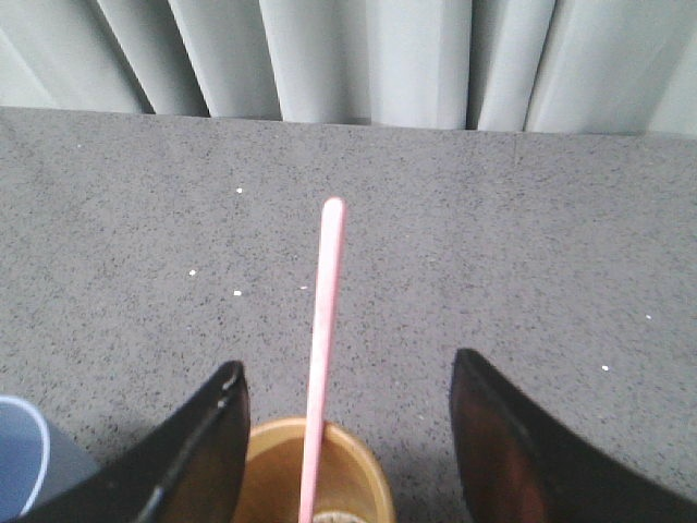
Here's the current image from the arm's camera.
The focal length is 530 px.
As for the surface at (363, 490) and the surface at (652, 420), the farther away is the surface at (652, 420).
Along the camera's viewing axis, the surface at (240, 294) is 42 cm out.
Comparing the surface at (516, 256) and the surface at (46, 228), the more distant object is the surface at (46, 228).
